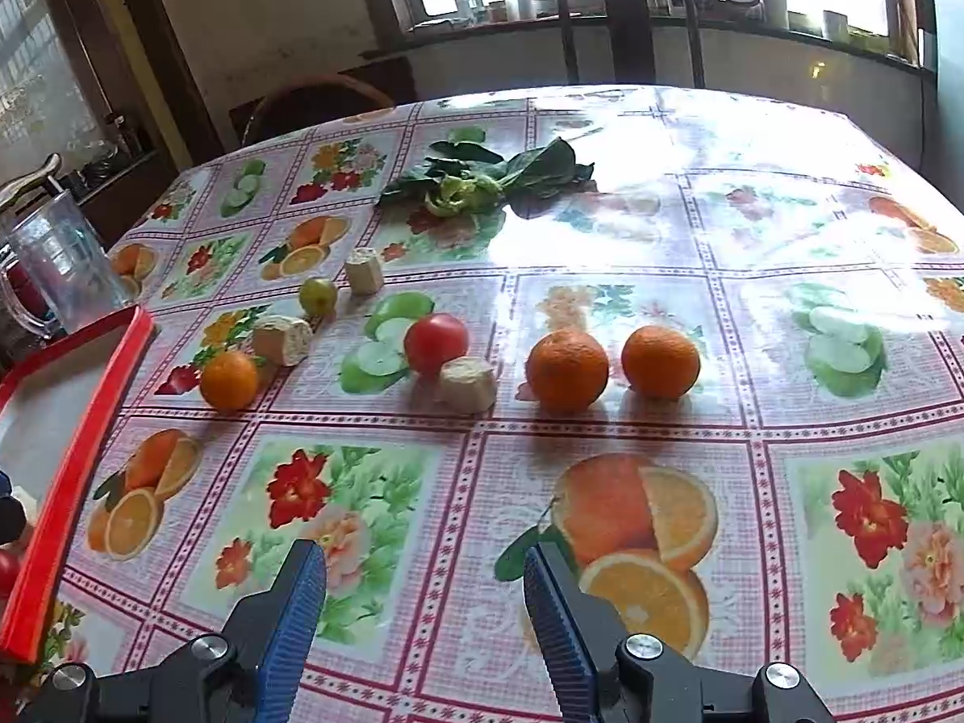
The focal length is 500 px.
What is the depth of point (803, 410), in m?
0.170
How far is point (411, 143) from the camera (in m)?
0.433
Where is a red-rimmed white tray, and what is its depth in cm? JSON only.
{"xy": [42, 427], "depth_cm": 33.8}
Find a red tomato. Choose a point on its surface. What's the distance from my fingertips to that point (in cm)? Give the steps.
Where the fingertips would meet: at (423, 561), depth ≈ 12.9 cm
Red tomato: at (436, 340), depth ≈ 23.1 cm
Forward = object depth - fingertip depth = 23.1 - 12.9 = 10.2 cm
Right of the fingertips ≈ 0.7 cm
Down from the fingertips ≈ -7.6 cm
Distance = sqrt(forward^2 + right^2 + down^2) = sqrt(10.2^2 + 0.7^2 + (-7.6)^2) = 12.7 cm
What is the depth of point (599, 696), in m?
0.068
